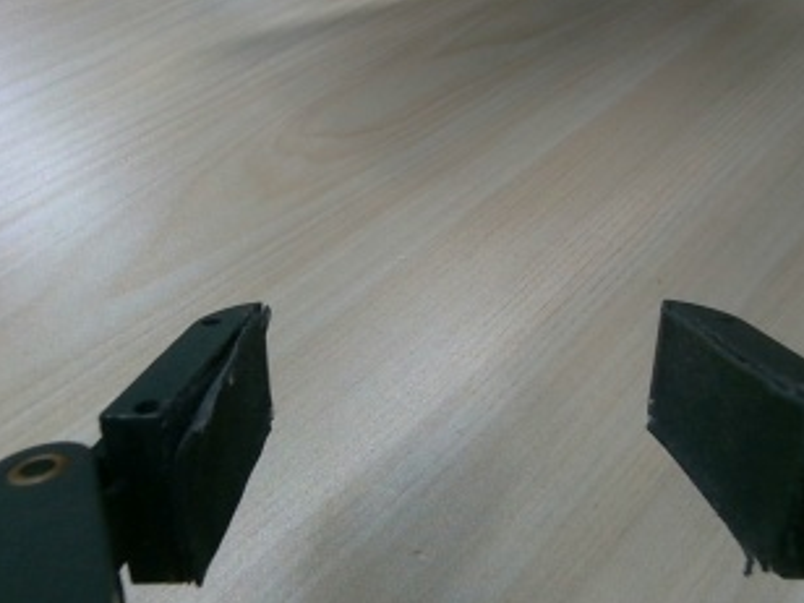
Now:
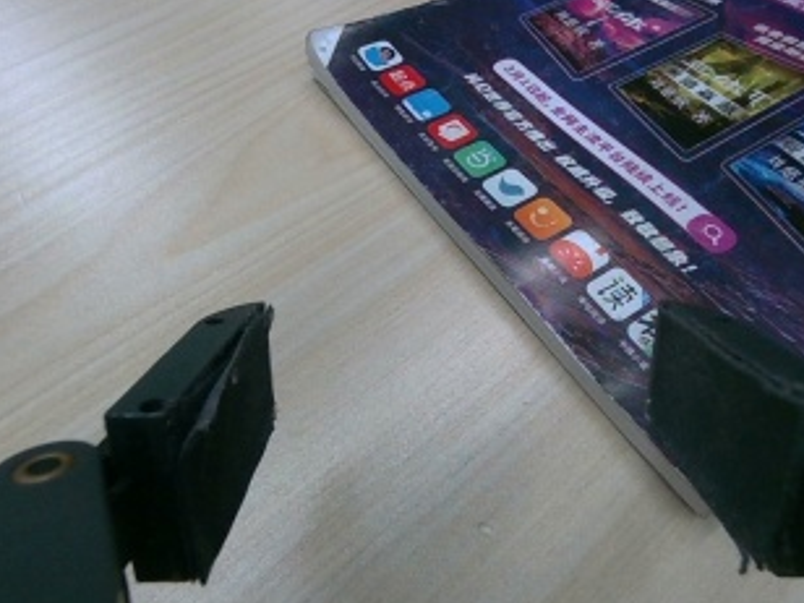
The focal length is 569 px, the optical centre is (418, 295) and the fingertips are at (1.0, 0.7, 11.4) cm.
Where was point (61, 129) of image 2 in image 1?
[1, 172]
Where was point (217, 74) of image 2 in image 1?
[162, 114]
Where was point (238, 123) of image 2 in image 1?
[182, 162]
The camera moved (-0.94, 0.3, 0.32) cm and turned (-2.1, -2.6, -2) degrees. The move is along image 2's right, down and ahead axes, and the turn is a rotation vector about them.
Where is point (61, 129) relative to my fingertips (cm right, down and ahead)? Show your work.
In image 1: (1, 172)
Lens distortion: small
Without the rotation = (1, 172) rotated by (2.1, 2.6, 2) degrees = (41, 140)
Parallax in x = 41 − 61 = -20 px
Pixels from centre = 41 − 418 = -377 px
Depth = (focal length × move right − pixels from centre × move ahead) / parallax = (569 × (-0.94) − (-377) × 0.32) / (-20) = (-534.86 − (-120.64)) / (-20) = -414.22 / (-20) = 20.7 cm
Right of the camera = (x − centre x) × depth / focal length = (61 − 418) × 20.7 / 569 = -13.0 cm
Down from the camera = (y − centre y) × depth / focal length = (129 − 295) × 20.7 / 569 = -6.0 cm
From the fingertips = (right, down, depth) − fingertips = (-13.0, -6.0, 20.7) − (1.0, 0.7, 11.4) = (-14.0, -6.7, 9.3) cm
Would the fingertips close on that exact spot? no
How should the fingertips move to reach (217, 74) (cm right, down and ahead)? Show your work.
In image 1: (162, 114)
Lens distortion: small
Without the rotation = (162, 114) rotated by (2.1, 2.6, 2) degrees = (196, 86)
Parallax in x = 196 − 217 = -21 px
Pixels from centre = 196 − 418 = -222 px
Depth = (focal length × move right − pixels from centre × move ahead) / parallax = (569 × (-0.94) − (-222) × 0.32) / (-21) = (-534.86 − (-71.04)) / (-21) = -463.82 / (-21) = 22.1 cm
Right of the camera = (x − centre x) × depth / focal length = (217 − 418) × 22.1 / 569 = -7.8 cm
Down from the camera = (y − centre y) × depth / focal length = (74 − 295) × 22.1 / 569 = -8.6 cm
From the fingertips = (right, down, depth) − fingertips = (-7.8, -8.6, 22.1) − (1.0, 0.7, 11.4) = (-8.8, -9.3, 10.7) cm
Would the fingertips close on that exact spot? no
